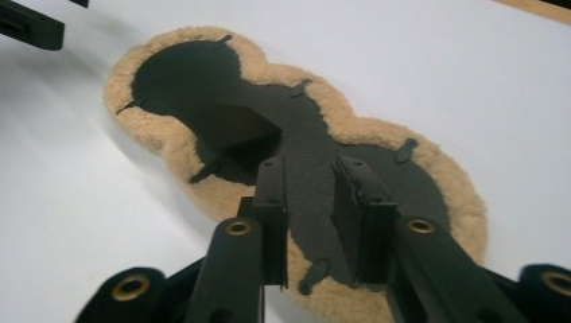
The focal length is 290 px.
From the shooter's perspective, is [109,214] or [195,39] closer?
[109,214]

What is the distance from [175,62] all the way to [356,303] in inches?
8.72

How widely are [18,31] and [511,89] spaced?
15.08 inches

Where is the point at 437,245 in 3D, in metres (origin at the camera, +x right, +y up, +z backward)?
(0.033, -0.018, -0.064)

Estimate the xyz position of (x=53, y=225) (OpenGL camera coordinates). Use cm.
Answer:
(-15.7, -4.3, -19.6)

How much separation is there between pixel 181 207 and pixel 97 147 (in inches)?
3.67

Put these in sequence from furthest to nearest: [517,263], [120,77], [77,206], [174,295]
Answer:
[120,77] → [77,206] → [517,263] → [174,295]

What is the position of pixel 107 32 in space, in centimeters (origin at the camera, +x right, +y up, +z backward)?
(-19.3, 13.9, -31.5)

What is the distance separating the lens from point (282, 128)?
19.8 cm

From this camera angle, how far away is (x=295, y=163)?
0.599 feet

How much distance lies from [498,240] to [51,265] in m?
0.282

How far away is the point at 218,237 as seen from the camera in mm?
67

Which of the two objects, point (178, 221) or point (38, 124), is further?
point (38, 124)

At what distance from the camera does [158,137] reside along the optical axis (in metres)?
0.197

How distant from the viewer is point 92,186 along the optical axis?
212 millimetres

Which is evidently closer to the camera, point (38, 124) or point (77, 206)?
point (77, 206)

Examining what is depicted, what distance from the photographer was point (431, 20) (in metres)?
0.312

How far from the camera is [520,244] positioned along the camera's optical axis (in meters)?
0.182

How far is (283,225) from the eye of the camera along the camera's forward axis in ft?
0.247

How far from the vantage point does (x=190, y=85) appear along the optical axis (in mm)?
227

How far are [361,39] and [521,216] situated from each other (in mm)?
207

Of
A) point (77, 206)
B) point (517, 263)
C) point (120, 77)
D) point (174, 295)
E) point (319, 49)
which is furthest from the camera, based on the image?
point (319, 49)

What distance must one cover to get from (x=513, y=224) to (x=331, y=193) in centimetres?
12.5
